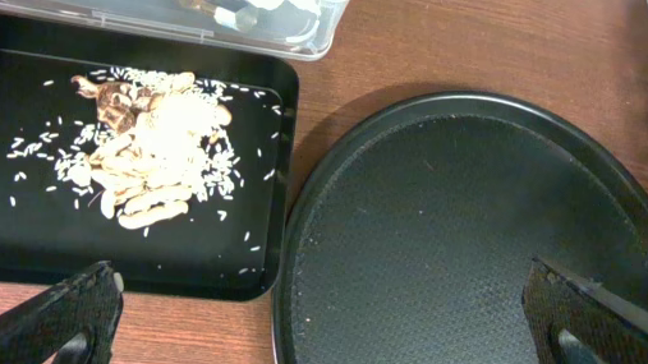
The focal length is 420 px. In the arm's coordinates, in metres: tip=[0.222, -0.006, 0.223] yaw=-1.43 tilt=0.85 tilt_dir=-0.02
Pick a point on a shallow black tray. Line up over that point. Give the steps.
Shallow black tray: at (465, 187)
Where the gripper would land: (268, 294)
Error right in the image ≈ 0.172 m
Error up in the image ≈ 0.092 m
Image right, in the arm's axes = (cos(yaw), sin(yaw)) = (cos(-1.43), sin(-1.43)) = (0.140, -0.990)
Image up, in the arm's axes = (-sin(yaw), cos(yaw)) = (0.990, 0.140)
Move = error right × image right + error up × image up = 0.172 × (0.140, -0.990) + 0.092 × (0.990, 0.140) = (0.115, -0.157) m
New position = tip + move = (0.222, -0.006) + (0.115, -0.157) = (0.337, -0.163) m
Distance to move = √(0.115² + (-0.157)²) = 0.195 m
Lined up to begin with (within 0.02 m)? 0.195 ≥ 0.02, so no
